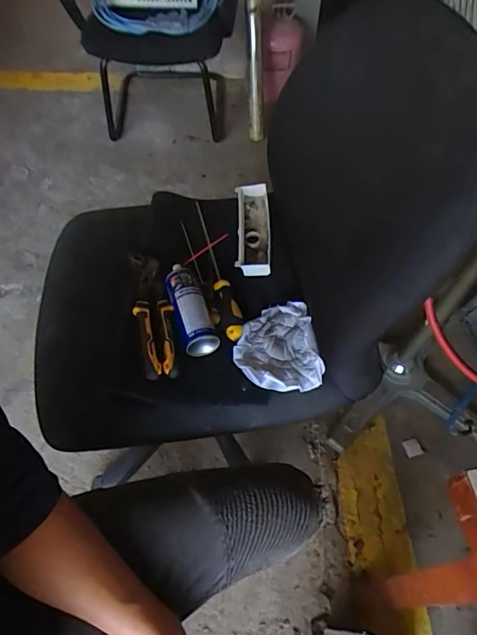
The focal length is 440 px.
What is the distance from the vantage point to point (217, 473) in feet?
2.008

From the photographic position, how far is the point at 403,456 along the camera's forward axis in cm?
114.3

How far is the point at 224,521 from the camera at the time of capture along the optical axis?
0.550 meters

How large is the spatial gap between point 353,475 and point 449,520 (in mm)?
237

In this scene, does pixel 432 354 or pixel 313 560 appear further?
pixel 432 354

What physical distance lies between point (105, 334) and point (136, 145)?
4.431ft

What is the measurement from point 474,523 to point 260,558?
0.954ft

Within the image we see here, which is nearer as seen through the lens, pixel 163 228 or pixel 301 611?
pixel 163 228

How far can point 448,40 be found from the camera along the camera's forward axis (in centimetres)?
46.1

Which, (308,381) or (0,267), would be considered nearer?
(308,381)

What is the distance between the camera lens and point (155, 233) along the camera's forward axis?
0.810m

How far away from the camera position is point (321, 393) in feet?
2.123

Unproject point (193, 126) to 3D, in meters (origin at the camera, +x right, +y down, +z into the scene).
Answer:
(-0.180, -0.767, 1.771)

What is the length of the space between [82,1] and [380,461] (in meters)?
1.639

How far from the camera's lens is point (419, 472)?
111.3 centimetres

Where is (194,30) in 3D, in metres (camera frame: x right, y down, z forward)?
(-0.149, -0.966, 1.486)

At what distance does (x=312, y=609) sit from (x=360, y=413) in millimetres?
466

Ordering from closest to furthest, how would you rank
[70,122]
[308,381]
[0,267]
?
[308,381], [0,267], [70,122]

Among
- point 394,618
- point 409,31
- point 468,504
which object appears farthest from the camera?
point 394,618

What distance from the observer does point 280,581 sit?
98.2 cm

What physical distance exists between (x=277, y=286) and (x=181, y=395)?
0.251 metres

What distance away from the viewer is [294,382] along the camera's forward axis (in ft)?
2.121

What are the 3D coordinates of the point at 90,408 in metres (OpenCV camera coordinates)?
(-0.217, 0.133, 0.649)
